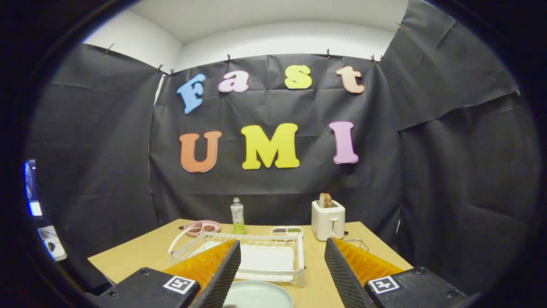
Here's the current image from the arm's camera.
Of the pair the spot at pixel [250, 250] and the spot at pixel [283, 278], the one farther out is the spot at pixel [250, 250].
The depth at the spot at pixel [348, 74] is 104.4 cm.
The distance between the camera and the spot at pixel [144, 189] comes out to 91.4 cm.
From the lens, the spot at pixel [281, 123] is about 104.8 cm away.
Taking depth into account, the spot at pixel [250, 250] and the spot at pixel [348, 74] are 133.1 cm apart.
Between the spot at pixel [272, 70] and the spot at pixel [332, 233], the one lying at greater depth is the spot at pixel [272, 70].
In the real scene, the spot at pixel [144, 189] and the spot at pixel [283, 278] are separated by 107.7 cm, point to point.
